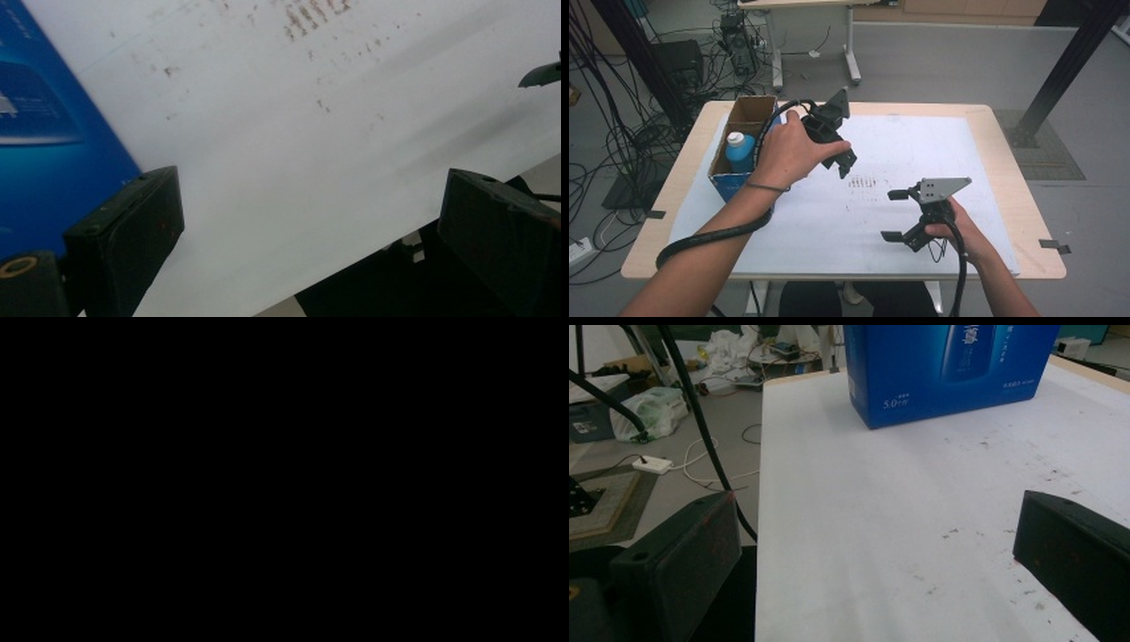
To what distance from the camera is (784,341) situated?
3.144m

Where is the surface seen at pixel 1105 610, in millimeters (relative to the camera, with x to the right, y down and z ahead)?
(60, 30, 68)

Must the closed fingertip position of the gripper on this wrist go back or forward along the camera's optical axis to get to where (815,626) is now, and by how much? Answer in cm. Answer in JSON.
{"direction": "forward", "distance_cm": 6.4}

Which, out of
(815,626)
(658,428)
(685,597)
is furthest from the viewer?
(658,428)

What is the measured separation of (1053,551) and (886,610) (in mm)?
121

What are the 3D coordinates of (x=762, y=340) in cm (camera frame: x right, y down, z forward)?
(-99.7, -165.6, 330.9)

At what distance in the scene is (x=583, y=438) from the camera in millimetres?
2338

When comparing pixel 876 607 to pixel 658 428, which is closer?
pixel 876 607

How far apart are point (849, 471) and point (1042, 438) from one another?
0.211 metres

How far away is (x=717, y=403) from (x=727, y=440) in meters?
0.822

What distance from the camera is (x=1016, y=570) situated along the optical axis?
0.625ft

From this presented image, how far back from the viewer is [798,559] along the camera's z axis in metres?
0.220

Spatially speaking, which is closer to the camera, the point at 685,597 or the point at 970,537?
the point at 685,597

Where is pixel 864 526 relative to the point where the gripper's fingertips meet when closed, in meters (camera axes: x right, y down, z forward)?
(0.004, 0.029, 0.126)

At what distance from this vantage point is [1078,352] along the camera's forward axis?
7.344 ft

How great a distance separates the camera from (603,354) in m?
3.078

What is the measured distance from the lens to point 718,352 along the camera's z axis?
3.263 meters

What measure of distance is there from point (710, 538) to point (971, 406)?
1.185ft

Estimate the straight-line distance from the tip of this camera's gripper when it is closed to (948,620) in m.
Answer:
0.109

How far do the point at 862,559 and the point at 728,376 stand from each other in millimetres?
3398

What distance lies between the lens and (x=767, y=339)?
10.852 feet

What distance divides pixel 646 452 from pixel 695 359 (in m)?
1.738

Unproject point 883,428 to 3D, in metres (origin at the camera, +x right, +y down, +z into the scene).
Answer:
(0.042, -0.068, 0.359)

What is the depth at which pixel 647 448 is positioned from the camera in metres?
2.096

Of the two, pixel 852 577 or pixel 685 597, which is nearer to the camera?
pixel 685 597

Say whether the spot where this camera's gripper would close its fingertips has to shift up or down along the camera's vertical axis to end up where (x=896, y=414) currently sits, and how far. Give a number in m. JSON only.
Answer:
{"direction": "up", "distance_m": 0.090}

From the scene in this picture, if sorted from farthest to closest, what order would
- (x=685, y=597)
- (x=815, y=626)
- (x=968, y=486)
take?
1. (x=968, y=486)
2. (x=815, y=626)
3. (x=685, y=597)
